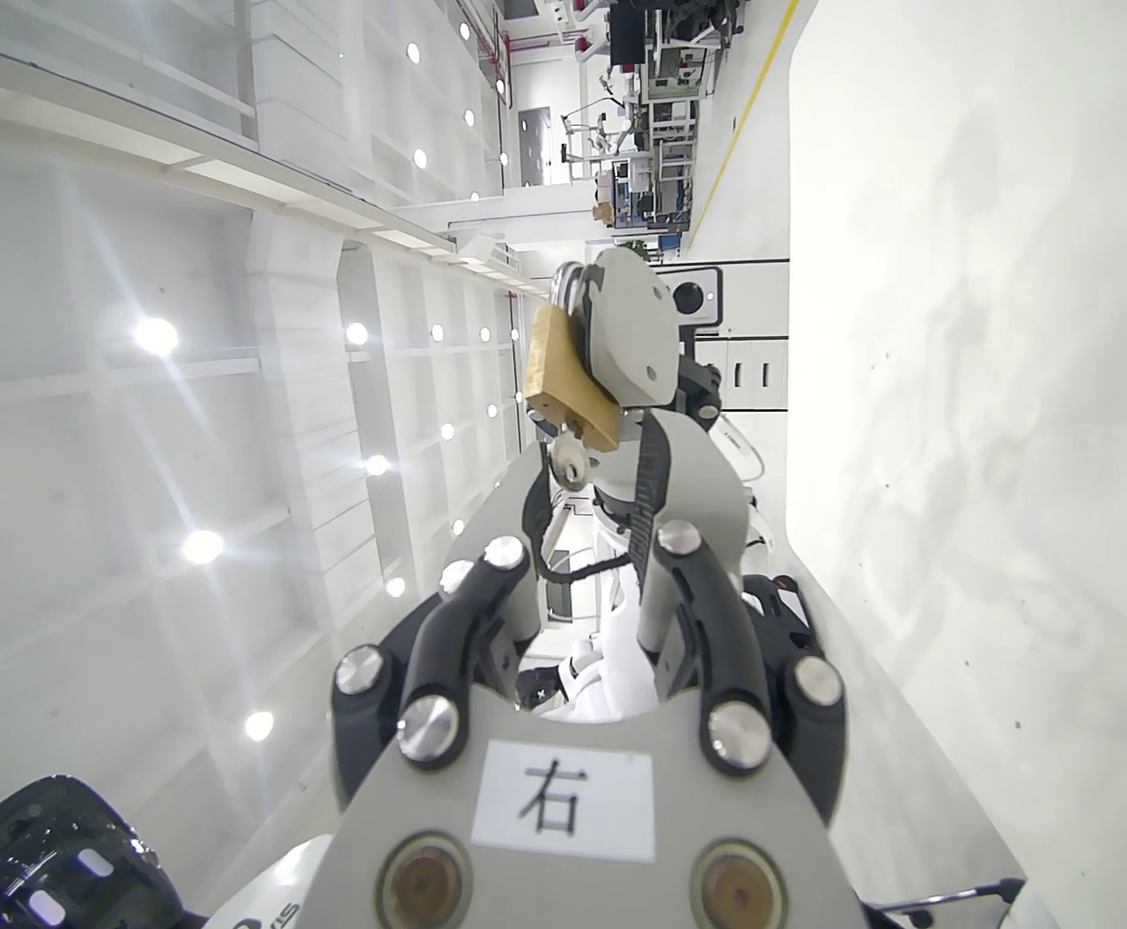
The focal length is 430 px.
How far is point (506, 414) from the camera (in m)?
6.95
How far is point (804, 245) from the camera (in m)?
0.47
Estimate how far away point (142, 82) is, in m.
2.15
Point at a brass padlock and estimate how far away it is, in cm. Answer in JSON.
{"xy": [561, 391], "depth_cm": 12.6}
